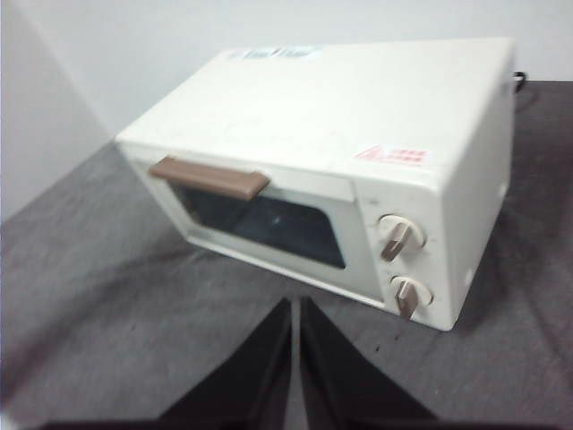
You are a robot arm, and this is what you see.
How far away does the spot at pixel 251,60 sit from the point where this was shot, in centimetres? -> 48.8 cm.
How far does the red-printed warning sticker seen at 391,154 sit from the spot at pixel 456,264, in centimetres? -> I get 10.7 cm.
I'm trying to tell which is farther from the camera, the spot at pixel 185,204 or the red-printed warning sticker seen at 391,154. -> My answer is the spot at pixel 185,204.
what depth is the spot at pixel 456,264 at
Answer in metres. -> The camera is 0.319 m from the spot at pixel 456,264.
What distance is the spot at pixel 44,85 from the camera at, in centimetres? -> 128.9 cm, roughly.
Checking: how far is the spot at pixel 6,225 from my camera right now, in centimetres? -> The depth is 79.3 cm.
